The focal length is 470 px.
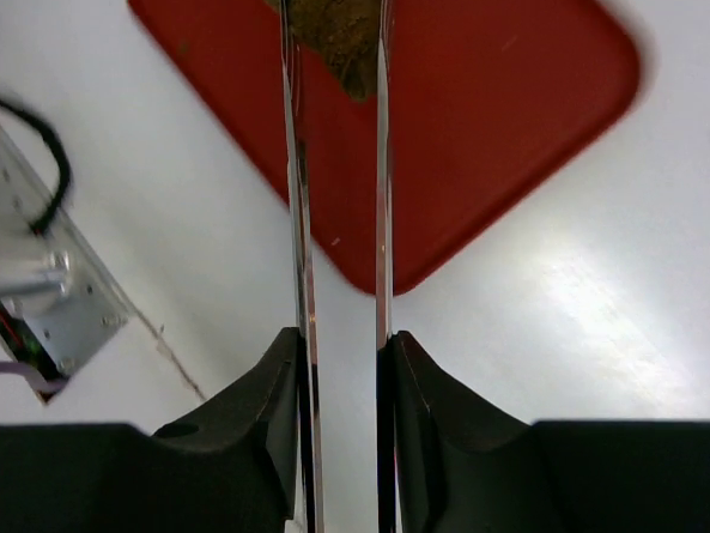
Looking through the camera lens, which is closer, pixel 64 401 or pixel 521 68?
pixel 521 68

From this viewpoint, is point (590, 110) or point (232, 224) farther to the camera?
point (232, 224)

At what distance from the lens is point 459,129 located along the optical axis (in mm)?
294

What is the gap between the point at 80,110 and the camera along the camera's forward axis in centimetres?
36.8

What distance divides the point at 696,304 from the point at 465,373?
140 mm

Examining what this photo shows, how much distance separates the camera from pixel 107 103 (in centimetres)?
36.1

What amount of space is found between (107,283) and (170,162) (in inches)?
4.36

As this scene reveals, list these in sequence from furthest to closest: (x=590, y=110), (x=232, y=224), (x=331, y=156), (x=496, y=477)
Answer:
1. (x=232, y=224)
2. (x=331, y=156)
3. (x=590, y=110)
4. (x=496, y=477)

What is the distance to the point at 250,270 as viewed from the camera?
341 mm

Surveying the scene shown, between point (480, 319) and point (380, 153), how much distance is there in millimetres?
124

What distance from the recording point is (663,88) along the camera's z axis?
0.265 m

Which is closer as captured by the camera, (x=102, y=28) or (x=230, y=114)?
(x=230, y=114)

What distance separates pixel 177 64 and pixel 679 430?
0.378m

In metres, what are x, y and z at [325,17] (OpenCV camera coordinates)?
(-0.012, -0.098, 0.186)

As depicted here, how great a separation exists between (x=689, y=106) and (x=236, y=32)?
0.288 meters

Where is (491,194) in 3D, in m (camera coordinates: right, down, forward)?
(0.085, -0.044, 0.292)

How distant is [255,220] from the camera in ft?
1.105

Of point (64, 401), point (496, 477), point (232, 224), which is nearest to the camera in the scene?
point (496, 477)

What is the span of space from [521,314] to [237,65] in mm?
255

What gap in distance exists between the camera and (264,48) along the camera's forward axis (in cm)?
32.4

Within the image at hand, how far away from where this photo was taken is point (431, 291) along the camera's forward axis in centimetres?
30.8

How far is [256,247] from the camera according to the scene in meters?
0.338

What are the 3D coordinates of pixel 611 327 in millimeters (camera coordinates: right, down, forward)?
(155, 37, 282)
